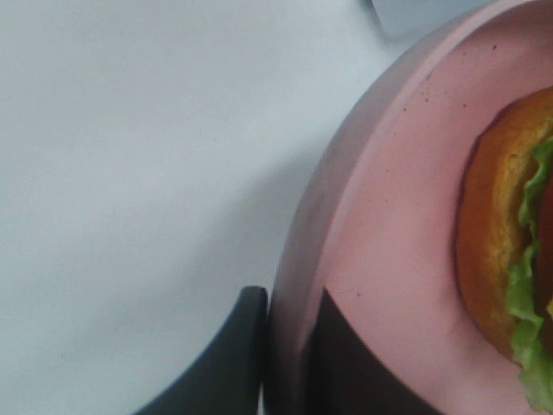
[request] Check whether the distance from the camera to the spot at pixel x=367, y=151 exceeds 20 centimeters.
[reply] No
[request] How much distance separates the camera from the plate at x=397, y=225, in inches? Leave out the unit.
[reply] 6
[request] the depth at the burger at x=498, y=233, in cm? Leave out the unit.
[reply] 15
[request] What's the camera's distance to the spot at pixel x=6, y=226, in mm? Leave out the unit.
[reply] 245
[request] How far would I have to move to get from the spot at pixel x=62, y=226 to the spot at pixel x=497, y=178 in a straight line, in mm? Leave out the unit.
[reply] 212
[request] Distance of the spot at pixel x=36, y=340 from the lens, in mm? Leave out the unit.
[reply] 253
